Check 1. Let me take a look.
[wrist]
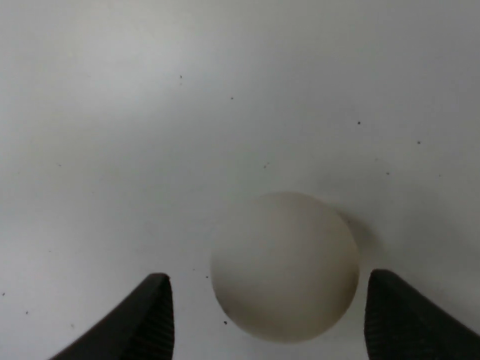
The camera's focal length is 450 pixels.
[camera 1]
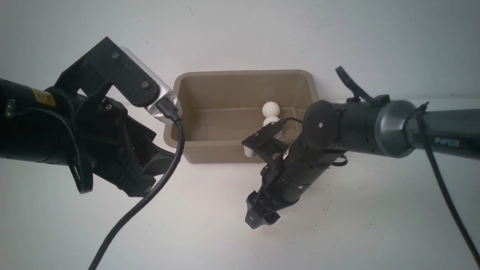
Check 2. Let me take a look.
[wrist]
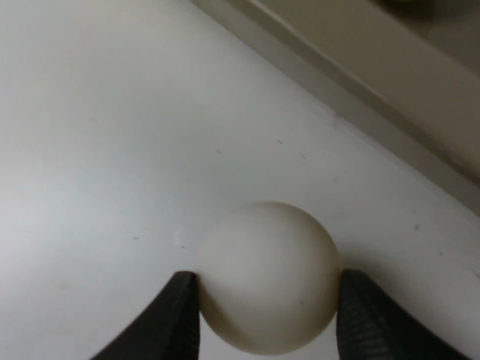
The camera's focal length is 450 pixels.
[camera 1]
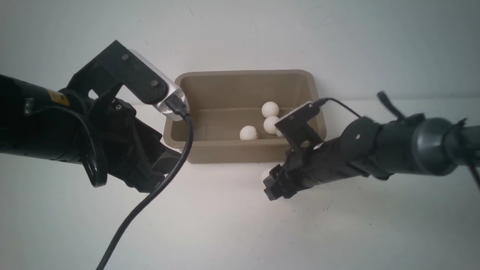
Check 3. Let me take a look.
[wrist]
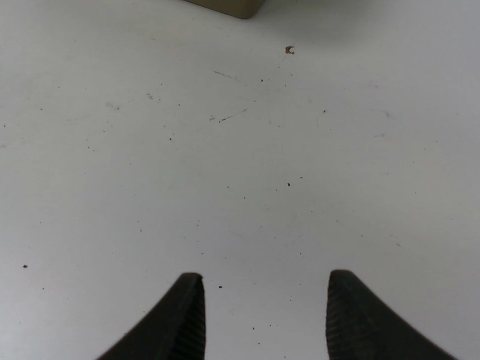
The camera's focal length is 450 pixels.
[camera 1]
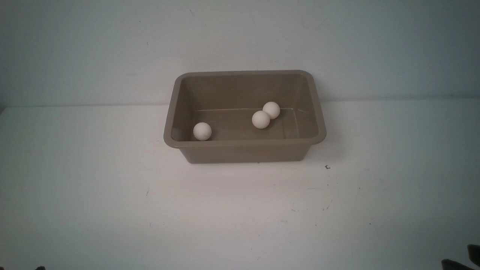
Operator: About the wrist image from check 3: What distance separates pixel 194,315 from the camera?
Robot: Roughly 0.10 m
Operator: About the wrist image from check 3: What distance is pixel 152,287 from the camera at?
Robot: Roughly 0.28 m
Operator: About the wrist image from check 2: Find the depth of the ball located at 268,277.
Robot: Roughly 0.11 m
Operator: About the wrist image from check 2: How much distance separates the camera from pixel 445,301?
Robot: Roughly 0.16 m
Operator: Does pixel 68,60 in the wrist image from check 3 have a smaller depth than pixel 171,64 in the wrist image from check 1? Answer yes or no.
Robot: No
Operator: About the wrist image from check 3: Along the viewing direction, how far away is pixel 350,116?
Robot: Roughly 0.36 m
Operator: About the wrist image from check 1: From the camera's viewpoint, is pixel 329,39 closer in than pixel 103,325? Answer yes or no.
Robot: No
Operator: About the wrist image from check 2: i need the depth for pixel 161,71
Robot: Roughly 0.19 m
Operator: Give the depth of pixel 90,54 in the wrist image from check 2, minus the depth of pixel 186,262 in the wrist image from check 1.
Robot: 0.03 m
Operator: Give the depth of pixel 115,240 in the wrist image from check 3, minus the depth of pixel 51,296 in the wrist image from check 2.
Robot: 0.13 m
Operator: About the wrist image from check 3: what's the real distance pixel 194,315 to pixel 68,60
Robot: Roughly 0.34 m
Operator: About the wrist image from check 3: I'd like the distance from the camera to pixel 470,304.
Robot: Roughly 0.28 m
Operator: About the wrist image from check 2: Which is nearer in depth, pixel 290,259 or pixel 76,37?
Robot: Pixel 290,259
